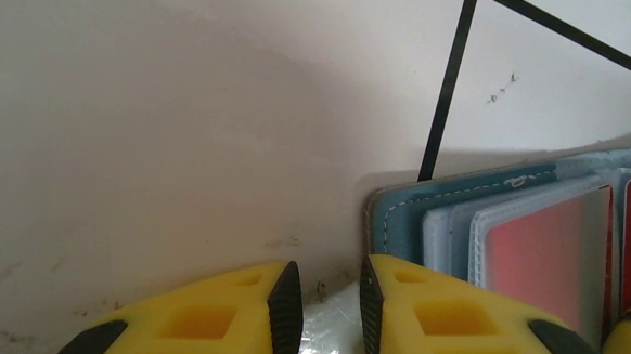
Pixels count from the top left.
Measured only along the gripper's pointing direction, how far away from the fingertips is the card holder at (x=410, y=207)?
0.007 m from the fingertips.
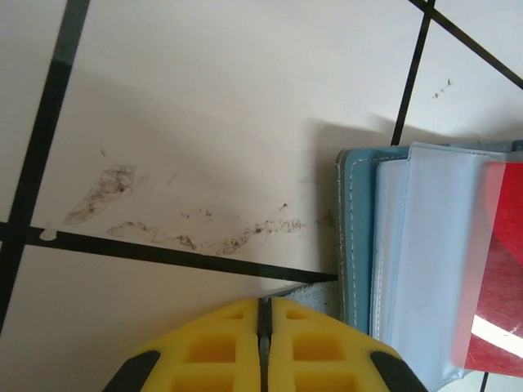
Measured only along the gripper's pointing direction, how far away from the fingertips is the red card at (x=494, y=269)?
0.025 m from the fingertips.
